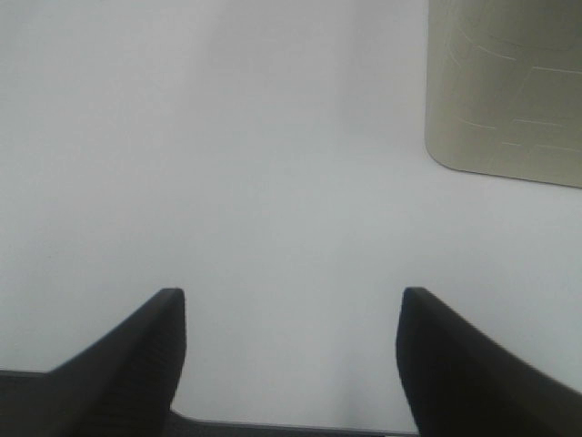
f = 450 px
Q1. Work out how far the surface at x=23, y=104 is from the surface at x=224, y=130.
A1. Looks like 199 millimetres.

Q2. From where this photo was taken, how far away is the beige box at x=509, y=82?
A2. Somewhere near 320 millimetres.

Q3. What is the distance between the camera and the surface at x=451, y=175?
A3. Roughly 412 millimetres from the viewpoint.

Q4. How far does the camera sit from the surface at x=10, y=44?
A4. Roughly 494 millimetres from the viewpoint.

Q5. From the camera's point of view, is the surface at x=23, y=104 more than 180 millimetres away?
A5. Yes

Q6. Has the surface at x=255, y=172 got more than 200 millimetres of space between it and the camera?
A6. Yes

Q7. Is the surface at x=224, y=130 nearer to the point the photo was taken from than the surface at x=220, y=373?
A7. No

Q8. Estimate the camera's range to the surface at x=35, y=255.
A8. Depth: 360 millimetres.

